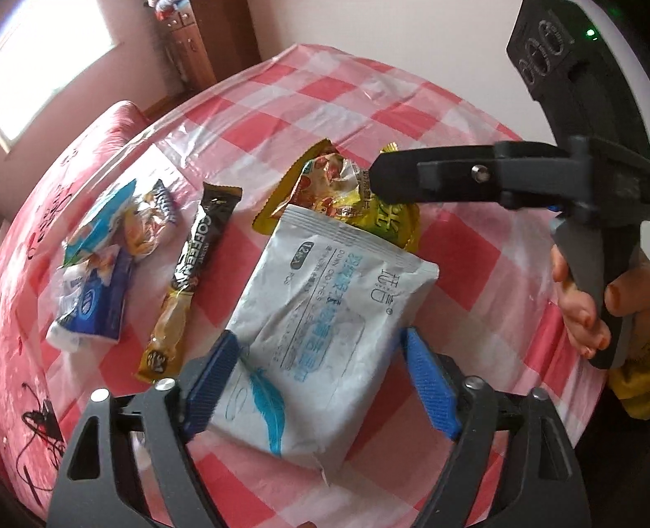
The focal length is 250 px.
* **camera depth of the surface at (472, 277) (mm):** 149
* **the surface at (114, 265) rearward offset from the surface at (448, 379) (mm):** 69
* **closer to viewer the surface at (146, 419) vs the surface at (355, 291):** surface at (146, 419)
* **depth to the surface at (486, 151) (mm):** 61
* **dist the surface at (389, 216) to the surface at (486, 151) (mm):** 83
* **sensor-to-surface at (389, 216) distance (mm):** 142
